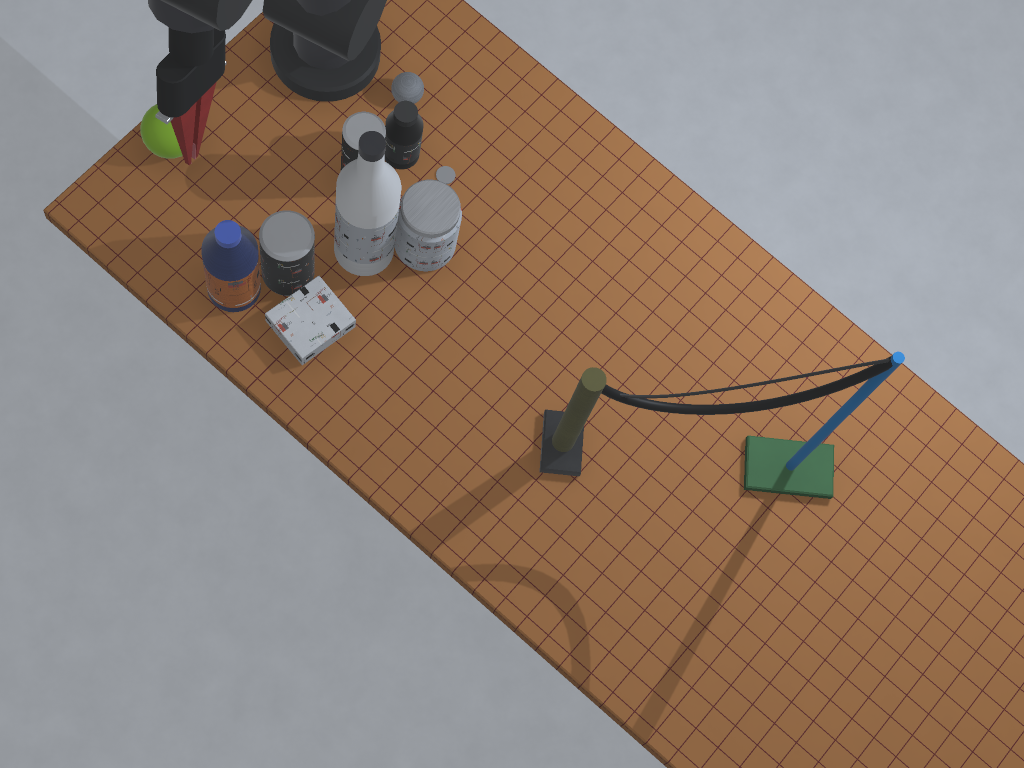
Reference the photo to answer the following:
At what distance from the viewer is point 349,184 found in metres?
1.96

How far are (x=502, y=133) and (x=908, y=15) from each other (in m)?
1.30

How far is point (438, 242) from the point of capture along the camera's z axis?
207.7cm

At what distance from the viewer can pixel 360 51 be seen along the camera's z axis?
7.070ft

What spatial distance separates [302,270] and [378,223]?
12.7 centimetres

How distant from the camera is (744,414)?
215.5cm

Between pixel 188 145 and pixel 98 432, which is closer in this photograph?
pixel 188 145

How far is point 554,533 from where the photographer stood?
2.08m

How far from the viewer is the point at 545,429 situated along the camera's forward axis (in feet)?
6.90

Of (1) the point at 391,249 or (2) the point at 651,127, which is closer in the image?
(1) the point at 391,249

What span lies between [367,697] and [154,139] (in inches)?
40.23

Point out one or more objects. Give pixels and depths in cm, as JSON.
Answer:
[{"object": "ball", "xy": [407, 87], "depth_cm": 220.0}, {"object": "bottle", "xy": [403, 136], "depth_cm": 212.6}]

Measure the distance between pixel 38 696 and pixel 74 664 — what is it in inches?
2.83

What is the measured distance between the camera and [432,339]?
214.0 cm

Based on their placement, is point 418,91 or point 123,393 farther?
point 123,393

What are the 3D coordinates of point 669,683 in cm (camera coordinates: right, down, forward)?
(18.8, 35.8, 203.7)

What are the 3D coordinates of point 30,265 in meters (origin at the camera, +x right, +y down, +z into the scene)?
(-0.813, -0.200, 2.878)

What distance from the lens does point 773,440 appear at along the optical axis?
6.997 ft
